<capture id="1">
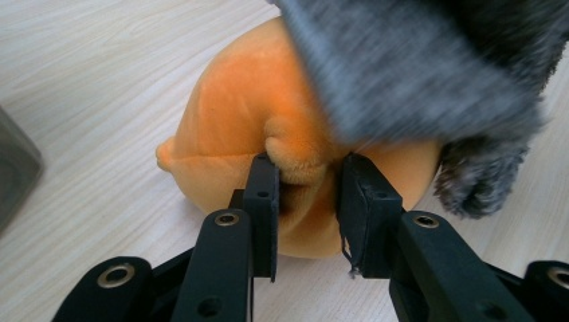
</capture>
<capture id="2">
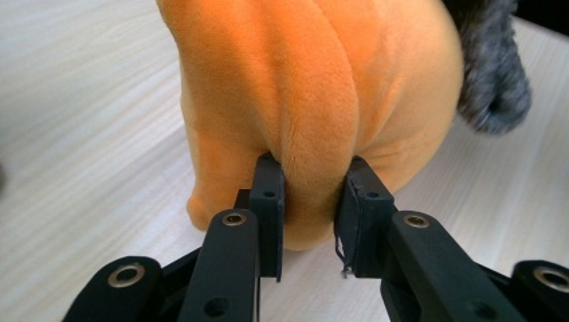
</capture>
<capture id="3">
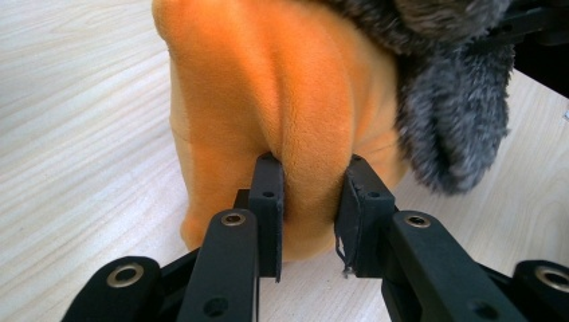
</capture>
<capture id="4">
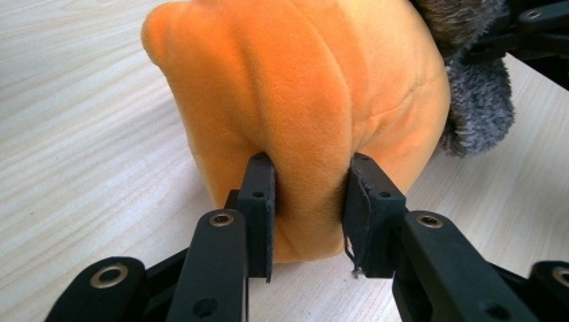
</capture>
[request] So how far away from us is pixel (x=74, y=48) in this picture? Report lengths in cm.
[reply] It's roughly 19.6 cm from the lens.
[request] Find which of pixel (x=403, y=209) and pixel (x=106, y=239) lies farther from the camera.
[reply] That's pixel (x=106, y=239).
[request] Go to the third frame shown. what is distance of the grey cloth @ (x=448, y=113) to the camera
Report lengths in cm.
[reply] Roughly 12.6 cm.
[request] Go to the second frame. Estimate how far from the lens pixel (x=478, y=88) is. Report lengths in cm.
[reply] Its depth is about 14.7 cm.
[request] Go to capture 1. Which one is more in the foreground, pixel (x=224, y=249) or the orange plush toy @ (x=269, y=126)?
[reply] Pixel (x=224, y=249) is closer.
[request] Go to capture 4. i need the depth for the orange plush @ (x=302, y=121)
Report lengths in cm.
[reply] The depth is 8.5 cm.
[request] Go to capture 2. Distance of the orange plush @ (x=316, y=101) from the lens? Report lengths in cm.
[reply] Close to 7.7 cm.
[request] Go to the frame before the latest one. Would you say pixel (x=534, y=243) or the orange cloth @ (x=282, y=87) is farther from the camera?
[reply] I think pixel (x=534, y=243).
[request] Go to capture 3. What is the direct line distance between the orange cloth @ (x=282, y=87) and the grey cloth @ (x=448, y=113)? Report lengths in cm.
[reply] I get 8.8 cm.
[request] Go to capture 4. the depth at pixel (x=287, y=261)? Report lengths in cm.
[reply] Pixel (x=287, y=261) sits about 12.8 cm away.
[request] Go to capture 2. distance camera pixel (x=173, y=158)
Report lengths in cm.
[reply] I'd say 18.4 cm.
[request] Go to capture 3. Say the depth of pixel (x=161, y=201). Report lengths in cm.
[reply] Approximately 16.4 cm.
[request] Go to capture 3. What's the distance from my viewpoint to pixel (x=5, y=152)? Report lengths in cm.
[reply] Estimated at 16.3 cm.
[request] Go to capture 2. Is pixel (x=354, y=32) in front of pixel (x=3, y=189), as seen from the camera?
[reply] yes
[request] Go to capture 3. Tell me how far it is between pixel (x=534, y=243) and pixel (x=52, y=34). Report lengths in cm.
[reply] Somewhere around 38.3 cm.
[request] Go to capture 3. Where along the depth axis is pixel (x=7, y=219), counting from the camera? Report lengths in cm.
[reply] About 14.3 cm.
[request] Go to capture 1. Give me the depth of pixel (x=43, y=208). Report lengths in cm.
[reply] About 17.3 cm from the camera.
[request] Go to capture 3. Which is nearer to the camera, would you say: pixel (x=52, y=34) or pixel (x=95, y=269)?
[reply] Should be pixel (x=95, y=269).
